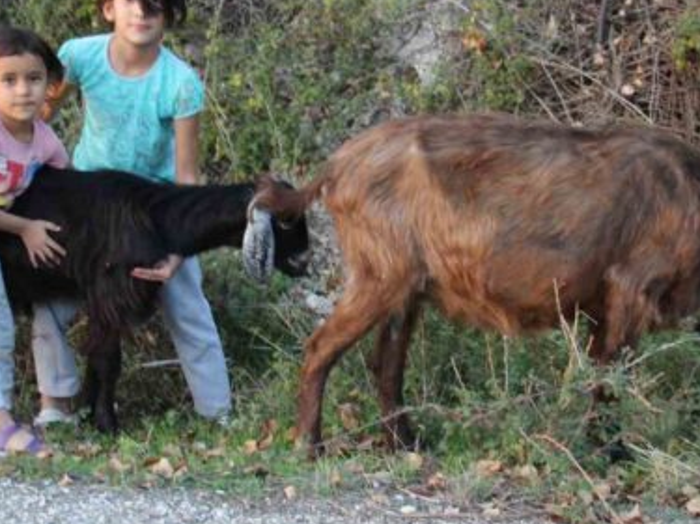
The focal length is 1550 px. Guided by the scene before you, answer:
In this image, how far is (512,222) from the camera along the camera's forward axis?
558cm

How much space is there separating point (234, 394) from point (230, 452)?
1160 millimetres

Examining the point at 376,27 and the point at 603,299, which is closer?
the point at 603,299

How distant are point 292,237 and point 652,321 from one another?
59.3 inches

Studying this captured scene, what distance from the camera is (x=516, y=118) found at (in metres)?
5.94

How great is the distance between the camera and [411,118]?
5807 millimetres

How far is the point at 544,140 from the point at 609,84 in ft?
8.09

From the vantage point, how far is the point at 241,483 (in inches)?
196

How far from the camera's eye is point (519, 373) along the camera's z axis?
653cm

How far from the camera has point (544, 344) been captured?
6636 mm

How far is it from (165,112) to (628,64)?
2.84 m

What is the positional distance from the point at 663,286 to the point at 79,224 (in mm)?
2243

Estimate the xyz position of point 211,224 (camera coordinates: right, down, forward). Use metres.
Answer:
(-0.54, -0.15, 6.05)

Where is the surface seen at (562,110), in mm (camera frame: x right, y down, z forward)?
(1103, -784, 8046)

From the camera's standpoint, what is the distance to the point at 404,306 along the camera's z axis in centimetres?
571

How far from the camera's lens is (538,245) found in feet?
18.3

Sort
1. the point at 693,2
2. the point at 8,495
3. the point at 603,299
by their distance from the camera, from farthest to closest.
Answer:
the point at 693,2 → the point at 603,299 → the point at 8,495

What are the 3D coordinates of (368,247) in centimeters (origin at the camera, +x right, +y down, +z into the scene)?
(7, -5, 563)

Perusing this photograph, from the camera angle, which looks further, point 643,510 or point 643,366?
point 643,366

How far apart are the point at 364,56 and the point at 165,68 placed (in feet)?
7.52

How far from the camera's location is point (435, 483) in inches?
198

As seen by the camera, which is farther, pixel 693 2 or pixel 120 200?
pixel 693 2

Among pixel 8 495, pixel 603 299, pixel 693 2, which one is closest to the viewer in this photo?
pixel 8 495
